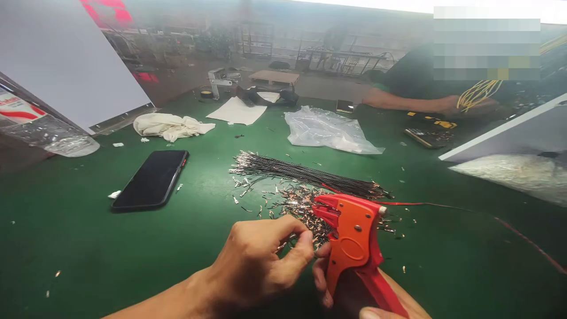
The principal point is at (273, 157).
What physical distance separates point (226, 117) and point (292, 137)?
0.264 m

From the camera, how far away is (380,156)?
40.0 cm

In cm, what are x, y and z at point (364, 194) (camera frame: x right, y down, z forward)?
(18.6, 10.0, 28.7)

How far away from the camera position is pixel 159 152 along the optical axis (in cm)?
33.0

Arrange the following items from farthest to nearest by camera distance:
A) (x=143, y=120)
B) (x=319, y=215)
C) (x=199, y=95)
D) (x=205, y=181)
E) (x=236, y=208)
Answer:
(x=199, y=95), (x=143, y=120), (x=205, y=181), (x=236, y=208), (x=319, y=215)

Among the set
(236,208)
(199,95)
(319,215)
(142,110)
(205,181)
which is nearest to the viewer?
(319,215)

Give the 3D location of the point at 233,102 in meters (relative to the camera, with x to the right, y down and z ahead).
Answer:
(-0.170, -0.313, 0.596)

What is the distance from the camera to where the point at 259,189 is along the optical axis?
11.14 inches

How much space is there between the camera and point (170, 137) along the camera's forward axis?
0.374m

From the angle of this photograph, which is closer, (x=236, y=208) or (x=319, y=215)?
(x=319, y=215)

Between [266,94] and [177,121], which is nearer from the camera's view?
[177,121]

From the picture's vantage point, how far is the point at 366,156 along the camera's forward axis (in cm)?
39.3

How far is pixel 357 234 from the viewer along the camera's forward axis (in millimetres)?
136

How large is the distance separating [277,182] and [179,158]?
233 millimetres

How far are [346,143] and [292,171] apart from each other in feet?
0.634

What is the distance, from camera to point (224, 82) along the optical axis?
57.9cm

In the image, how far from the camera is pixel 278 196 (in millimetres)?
274

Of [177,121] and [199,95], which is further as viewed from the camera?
[199,95]

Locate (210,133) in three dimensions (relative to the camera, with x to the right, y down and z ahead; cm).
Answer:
(-18.9, -9.9, 42.0)

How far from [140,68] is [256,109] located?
4659mm

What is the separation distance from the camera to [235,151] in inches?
14.45

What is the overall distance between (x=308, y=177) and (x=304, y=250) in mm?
199

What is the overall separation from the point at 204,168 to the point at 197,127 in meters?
0.190
